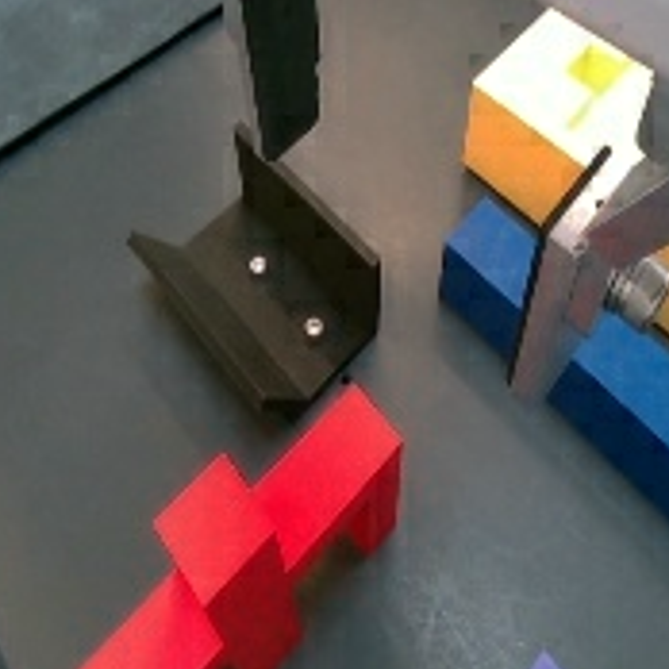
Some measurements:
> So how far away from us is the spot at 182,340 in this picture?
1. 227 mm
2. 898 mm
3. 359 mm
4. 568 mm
3
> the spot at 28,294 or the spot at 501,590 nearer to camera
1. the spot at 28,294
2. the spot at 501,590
2
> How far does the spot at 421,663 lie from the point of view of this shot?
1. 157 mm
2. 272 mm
2
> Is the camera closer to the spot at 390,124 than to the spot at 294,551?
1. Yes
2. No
2
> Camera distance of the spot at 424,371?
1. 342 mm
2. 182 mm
1
